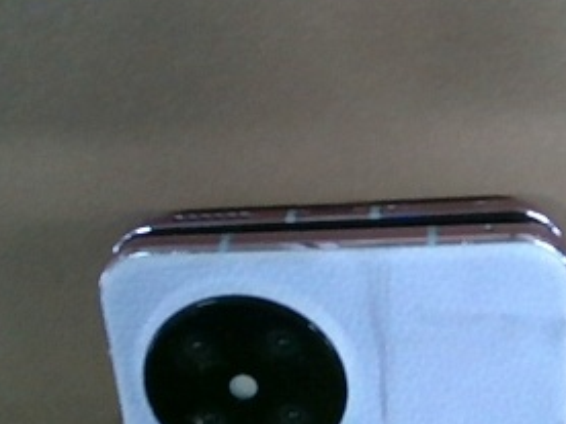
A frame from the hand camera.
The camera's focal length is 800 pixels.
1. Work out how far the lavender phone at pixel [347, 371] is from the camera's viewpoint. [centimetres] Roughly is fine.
The depth is 13 centimetres.
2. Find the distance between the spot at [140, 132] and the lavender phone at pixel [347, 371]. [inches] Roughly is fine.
roughly 2 inches
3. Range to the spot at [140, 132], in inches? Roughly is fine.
5 inches from the camera.
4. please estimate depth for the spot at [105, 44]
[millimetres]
The camera is 131 millimetres from the spot at [105, 44].
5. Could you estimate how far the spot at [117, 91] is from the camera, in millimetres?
It's 133 millimetres away.
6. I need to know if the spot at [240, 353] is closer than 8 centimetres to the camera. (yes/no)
No.
